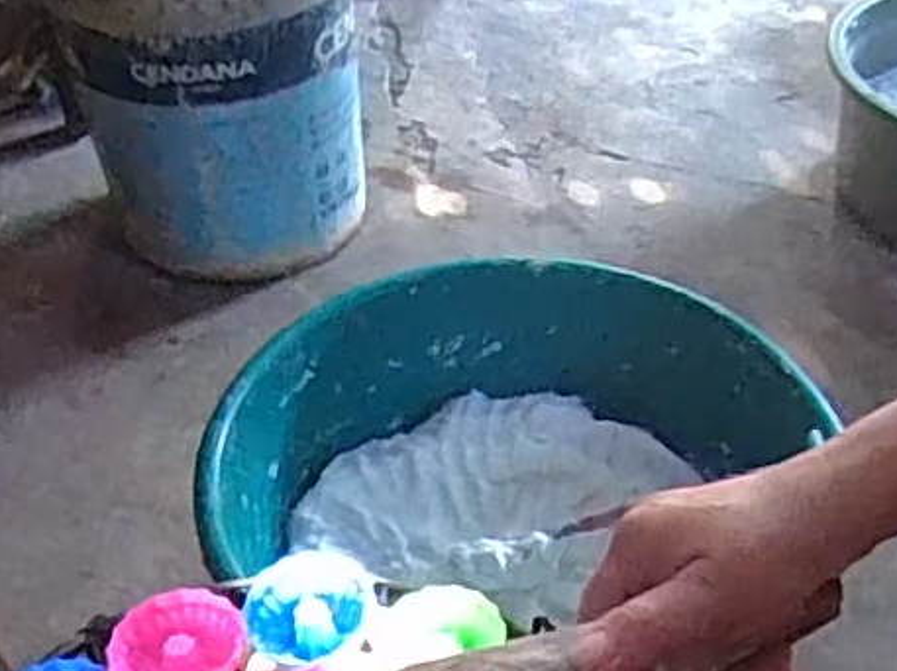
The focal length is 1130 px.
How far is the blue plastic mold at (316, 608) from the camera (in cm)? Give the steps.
Endpoints: (242, 604), (375, 603)
True size ~ 6.6 cm
Size in the image = sqrt((375 - 242)**2 + (604 - 603)**2) = 133 px
Distance = focal length * true size / size in the image = 1130 * 6.6 / 133 = 56.1 cm
